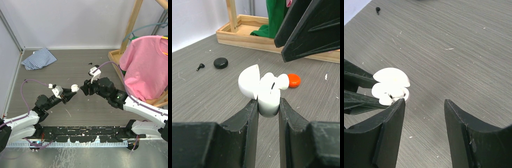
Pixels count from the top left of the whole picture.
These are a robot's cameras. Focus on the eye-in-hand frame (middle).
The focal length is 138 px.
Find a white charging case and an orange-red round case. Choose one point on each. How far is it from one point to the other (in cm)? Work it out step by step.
White charging case: pixel (268, 99), depth ≈ 11.7 cm
Orange-red round case: pixel (293, 80), depth ≈ 40.8 cm
Offset across the image ≈ 7.6 cm
Depth offset = 40.8 - 11.7 = 29.1 cm
Total distance = sqrt(offset across the image^2 + depth offset^2) = sqrt(7.6^2 + 29.1^2) = 30.1 cm
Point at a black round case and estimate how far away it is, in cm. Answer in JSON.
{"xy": [220, 62], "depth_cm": 46.6}
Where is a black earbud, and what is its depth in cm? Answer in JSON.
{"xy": [200, 66], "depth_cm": 46.8}
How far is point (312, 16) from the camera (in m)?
0.118
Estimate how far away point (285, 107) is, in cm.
11.0
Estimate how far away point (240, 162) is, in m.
0.067
